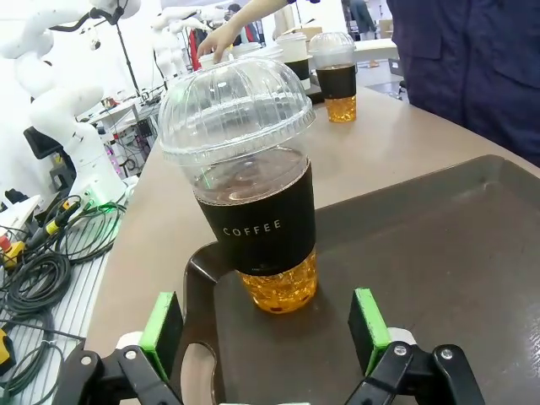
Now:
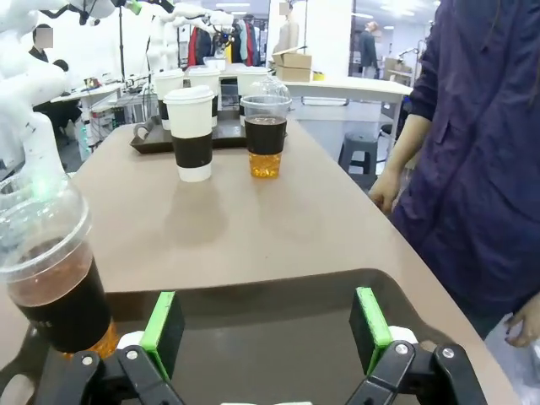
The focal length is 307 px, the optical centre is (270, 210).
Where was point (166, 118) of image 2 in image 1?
hidden
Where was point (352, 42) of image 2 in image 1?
[345, 12]
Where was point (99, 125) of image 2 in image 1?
[123, 144]
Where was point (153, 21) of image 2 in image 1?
[152, 31]
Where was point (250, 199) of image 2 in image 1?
[344, 138]
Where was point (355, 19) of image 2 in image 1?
out of view
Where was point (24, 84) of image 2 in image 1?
[62, 96]
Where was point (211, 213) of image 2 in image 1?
[315, 154]
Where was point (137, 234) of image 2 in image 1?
hidden
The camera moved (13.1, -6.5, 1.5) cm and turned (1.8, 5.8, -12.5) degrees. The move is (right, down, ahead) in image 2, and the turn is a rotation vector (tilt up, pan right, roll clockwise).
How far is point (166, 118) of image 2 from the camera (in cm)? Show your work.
Same point in image 1: hidden, so can't triangulate
Depth by eye ≈ 81.5 cm
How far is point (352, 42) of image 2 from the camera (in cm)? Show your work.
Same point in image 1: (345, 12)
Lens distortion: too large to triangulate
Depth by eye ≈ 532.2 cm
